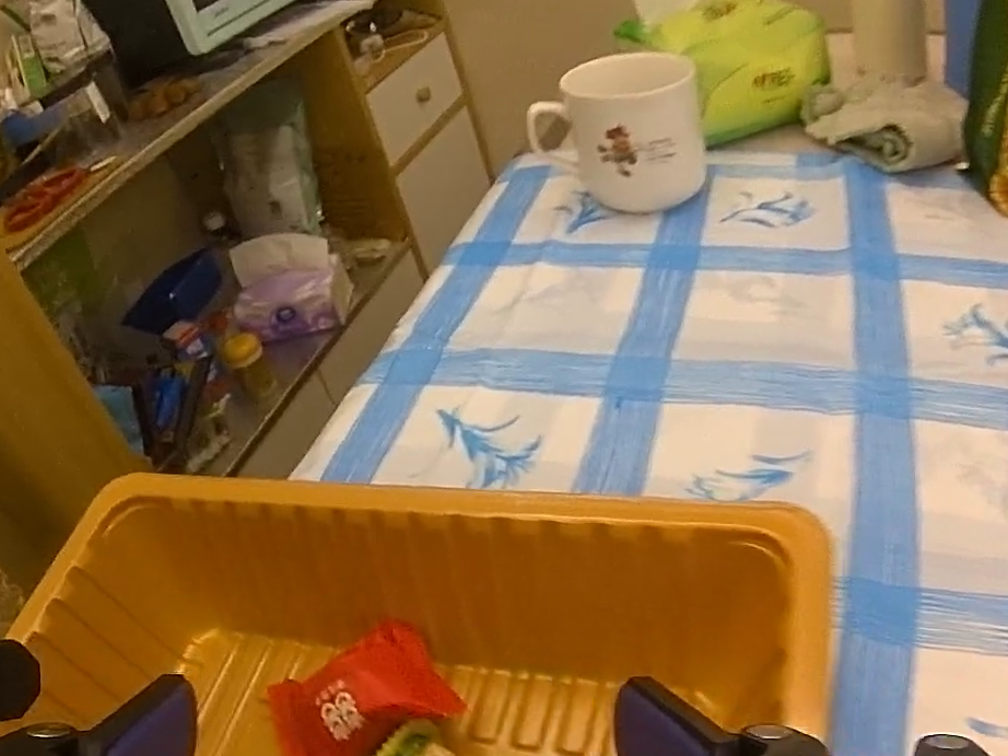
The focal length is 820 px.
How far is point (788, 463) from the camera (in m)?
0.313
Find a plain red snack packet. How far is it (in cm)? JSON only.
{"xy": [338, 717], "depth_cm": 26.5}
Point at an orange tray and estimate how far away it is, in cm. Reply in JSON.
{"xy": [538, 603], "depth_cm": 26.3}
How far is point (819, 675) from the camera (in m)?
0.183
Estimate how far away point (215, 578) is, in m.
0.323
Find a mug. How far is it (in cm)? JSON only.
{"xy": [635, 148], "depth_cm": 43.4}
